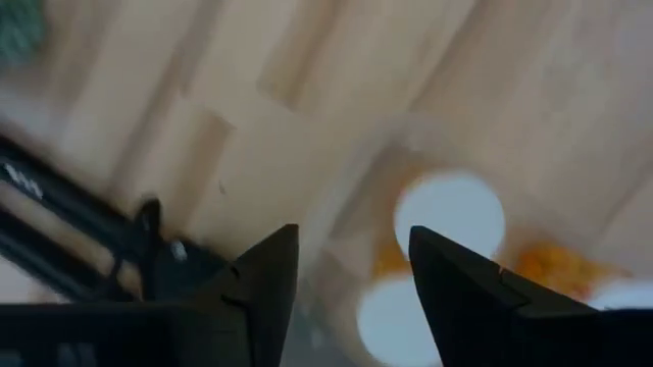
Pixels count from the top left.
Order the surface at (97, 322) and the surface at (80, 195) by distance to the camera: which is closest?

surface at (97, 322)

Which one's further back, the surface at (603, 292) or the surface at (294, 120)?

surface at (294, 120)

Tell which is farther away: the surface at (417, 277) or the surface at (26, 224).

surface at (26, 224)

